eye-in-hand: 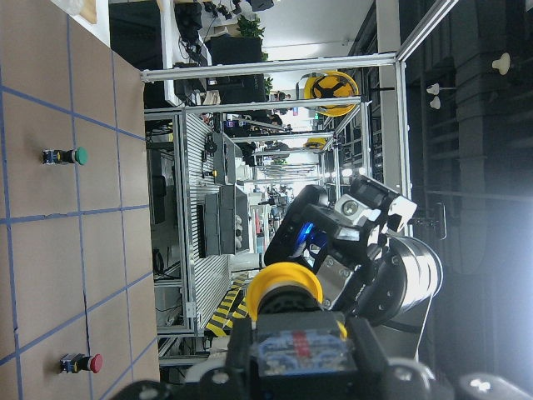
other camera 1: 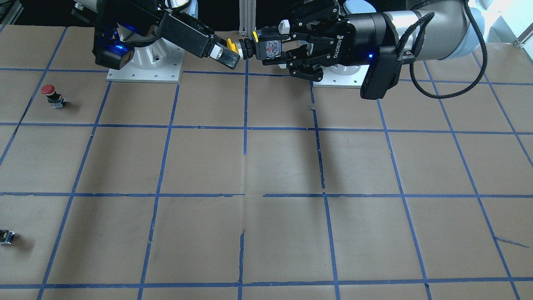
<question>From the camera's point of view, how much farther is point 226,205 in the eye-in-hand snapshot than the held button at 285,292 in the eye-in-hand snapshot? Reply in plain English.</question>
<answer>Point 226,205 in the eye-in-hand snapshot sits deeper in the scene than the held button at 285,292 in the eye-in-hand snapshot, by 2.077 meters.</answer>
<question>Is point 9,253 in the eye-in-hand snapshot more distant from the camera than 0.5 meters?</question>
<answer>yep</answer>
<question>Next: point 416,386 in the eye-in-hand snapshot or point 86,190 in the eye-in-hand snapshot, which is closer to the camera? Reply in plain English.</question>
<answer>Of point 416,386 in the eye-in-hand snapshot and point 86,190 in the eye-in-hand snapshot, the one in front from the camera's view is point 416,386 in the eye-in-hand snapshot.</answer>
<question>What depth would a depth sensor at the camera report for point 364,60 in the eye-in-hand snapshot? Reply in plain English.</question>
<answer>Along the camera's viewing axis, point 364,60 in the eye-in-hand snapshot is 1.400 meters out.</answer>
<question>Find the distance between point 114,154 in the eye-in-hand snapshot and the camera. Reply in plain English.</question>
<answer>The estimated depth of point 114,154 in the eye-in-hand snapshot from the camera is 1.143 meters.</answer>
